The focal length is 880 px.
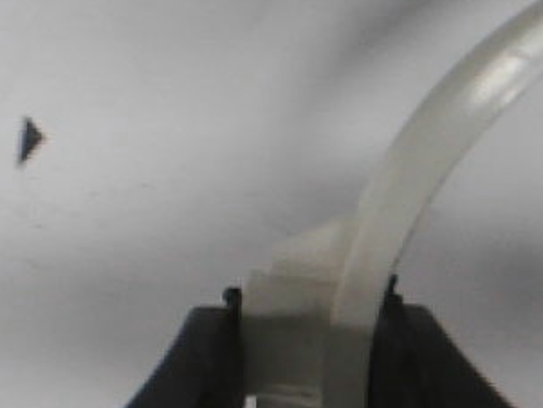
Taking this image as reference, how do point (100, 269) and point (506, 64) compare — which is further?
point (100, 269)

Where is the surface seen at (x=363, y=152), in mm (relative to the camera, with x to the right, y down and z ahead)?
(19, -11, 183)

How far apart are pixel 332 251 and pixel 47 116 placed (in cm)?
7.9

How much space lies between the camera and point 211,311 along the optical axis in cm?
12.2

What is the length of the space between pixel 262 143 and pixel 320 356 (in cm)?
6.6

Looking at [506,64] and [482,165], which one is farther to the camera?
[482,165]

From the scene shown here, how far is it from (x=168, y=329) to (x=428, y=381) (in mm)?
100

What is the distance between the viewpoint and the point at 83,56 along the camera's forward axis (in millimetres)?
178

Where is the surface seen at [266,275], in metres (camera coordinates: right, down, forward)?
(-0.001, 0.010, 0.128)

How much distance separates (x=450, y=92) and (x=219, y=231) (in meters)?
0.08

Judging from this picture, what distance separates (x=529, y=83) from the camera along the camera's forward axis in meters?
0.12

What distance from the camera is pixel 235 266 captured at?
0.618ft

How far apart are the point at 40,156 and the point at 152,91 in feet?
0.09

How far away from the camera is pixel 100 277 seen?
0.619 feet

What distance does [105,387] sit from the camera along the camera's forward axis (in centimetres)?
19.4

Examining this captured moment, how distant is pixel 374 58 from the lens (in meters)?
0.18

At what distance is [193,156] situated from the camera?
0.599 ft

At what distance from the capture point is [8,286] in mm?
189

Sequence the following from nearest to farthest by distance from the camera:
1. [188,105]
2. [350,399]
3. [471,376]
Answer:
[471,376] → [350,399] → [188,105]

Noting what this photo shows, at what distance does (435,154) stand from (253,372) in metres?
0.04

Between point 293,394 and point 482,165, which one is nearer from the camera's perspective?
point 293,394

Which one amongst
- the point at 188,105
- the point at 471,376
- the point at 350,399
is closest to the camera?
the point at 471,376

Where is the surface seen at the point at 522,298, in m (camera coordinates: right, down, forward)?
(0.054, 0.020, 0.190)
